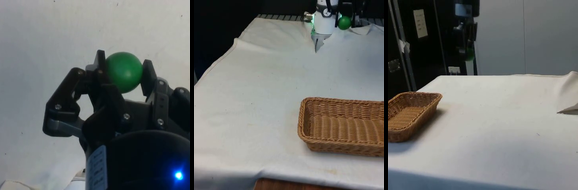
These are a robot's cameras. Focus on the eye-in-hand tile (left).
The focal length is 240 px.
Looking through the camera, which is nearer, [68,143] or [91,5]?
[91,5]

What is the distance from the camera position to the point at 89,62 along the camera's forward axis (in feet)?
1.66

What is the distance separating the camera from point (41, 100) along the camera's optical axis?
0.55 meters

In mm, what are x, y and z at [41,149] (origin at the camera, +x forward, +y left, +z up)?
(631, 141, -143)

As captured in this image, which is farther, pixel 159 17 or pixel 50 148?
pixel 50 148

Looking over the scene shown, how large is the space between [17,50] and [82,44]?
0.13 metres

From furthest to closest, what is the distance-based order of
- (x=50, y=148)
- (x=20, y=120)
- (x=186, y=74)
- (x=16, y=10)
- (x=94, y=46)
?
(x=50, y=148)
(x=20, y=120)
(x=186, y=74)
(x=94, y=46)
(x=16, y=10)

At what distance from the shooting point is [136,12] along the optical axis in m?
0.46

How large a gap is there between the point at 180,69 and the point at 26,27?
0.33 metres

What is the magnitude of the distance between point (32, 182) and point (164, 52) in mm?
506

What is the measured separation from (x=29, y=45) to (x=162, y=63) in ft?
0.91

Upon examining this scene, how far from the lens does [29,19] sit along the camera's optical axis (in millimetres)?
453

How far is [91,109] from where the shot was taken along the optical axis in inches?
22.40

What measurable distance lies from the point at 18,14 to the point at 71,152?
1.203ft

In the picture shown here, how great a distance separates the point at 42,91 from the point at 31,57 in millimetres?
84

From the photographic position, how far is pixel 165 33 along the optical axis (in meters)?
0.48

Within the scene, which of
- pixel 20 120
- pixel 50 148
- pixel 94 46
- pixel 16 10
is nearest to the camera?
pixel 16 10

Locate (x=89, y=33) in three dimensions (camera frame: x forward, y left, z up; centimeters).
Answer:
(47.3, 1.0, 11.9)

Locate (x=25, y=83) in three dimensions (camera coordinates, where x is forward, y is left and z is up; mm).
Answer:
(526, 152, 25)

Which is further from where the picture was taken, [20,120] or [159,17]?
[20,120]

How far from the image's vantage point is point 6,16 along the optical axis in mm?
449

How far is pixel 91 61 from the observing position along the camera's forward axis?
505mm

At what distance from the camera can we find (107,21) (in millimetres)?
462
